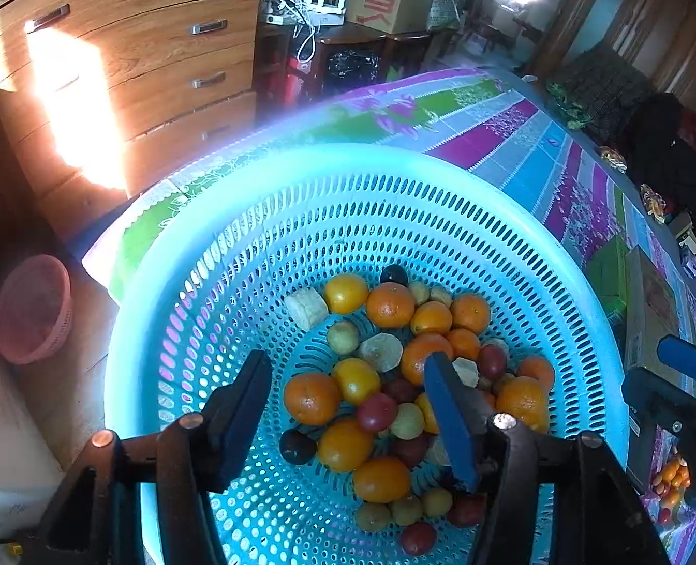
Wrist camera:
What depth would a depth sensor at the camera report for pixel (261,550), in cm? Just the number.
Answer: 11.9
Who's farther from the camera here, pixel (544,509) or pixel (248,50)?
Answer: pixel (248,50)
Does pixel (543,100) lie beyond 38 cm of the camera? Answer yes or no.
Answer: yes
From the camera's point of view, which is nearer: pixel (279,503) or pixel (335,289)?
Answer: pixel (279,503)
